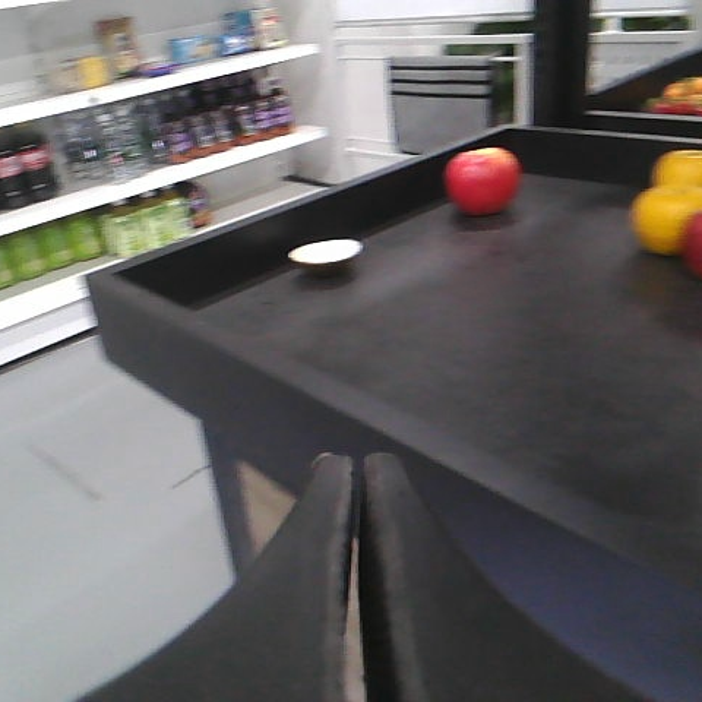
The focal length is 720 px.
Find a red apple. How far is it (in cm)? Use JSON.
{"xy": [481, 176], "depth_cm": 96.6}
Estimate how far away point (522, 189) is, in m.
1.096
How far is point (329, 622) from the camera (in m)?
0.072
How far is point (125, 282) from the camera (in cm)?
74.7
